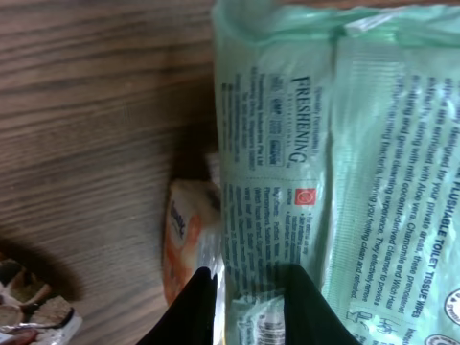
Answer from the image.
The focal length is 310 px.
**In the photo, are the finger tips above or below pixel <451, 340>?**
Above.

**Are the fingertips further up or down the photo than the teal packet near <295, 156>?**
Down.

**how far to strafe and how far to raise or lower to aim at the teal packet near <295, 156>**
15 millimeters right and 36 millimeters up.

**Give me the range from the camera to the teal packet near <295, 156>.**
91 millimeters.

